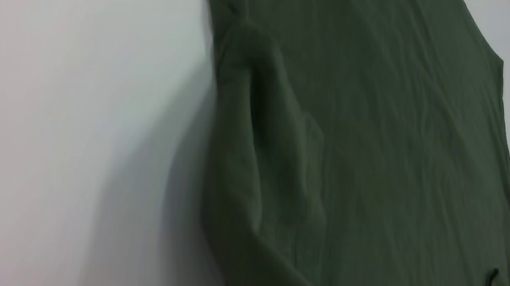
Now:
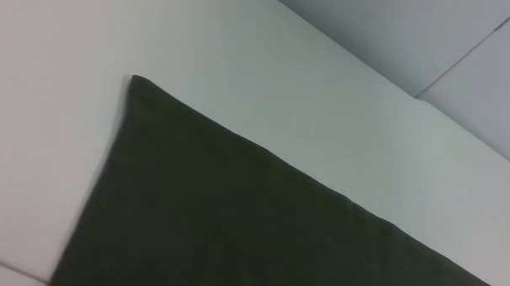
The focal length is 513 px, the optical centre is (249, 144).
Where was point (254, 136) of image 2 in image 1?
out of view
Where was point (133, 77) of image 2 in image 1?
out of view
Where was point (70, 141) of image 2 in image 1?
out of view
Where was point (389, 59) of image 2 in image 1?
out of view
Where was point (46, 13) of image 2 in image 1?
out of view
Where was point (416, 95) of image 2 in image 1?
out of view
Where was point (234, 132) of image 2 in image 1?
out of view
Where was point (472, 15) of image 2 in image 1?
out of view
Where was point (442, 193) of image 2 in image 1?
out of view
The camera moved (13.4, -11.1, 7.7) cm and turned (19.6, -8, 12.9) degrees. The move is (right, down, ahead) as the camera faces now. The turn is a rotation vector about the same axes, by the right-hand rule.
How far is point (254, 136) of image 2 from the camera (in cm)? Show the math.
In image 1: out of view, so can't triangulate
Estimated depth ≈ 49.0 cm
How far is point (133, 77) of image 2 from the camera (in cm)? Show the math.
In image 1: out of view, so can't triangulate
Estimated depth ≈ 43.3 cm
